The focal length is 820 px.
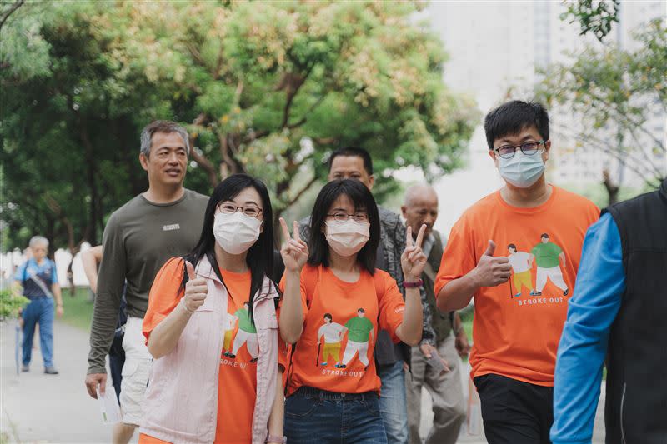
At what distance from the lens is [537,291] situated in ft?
11.7

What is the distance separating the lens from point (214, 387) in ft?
10.8

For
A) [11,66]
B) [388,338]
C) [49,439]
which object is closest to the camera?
[388,338]

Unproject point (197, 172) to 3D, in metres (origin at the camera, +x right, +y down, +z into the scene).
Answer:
(-4.01, -1.47, 24.17)

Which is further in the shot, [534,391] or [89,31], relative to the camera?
[89,31]

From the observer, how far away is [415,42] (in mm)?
20125

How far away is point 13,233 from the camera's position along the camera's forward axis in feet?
160

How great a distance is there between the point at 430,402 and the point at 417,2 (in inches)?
489

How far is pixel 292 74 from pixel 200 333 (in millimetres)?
17493

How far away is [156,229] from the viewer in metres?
4.89

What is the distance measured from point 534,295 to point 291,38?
14819 mm

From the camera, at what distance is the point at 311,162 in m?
23.8

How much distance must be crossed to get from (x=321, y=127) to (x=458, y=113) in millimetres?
3681

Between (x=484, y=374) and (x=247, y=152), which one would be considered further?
(x=247, y=152)

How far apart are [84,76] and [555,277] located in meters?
15.5

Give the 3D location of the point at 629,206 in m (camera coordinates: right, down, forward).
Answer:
(0.85, -0.05, 2.36)

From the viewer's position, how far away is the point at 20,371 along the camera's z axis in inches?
513

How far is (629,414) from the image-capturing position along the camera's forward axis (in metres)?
2.27

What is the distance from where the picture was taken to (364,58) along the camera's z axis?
59.8 feet

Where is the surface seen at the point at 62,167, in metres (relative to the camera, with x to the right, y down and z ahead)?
(-8.45, -1.69, 25.61)

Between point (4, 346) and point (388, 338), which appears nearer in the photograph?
point (388, 338)

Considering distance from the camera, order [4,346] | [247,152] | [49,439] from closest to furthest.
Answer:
[49,439] → [4,346] → [247,152]

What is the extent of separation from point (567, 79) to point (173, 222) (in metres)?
10.4
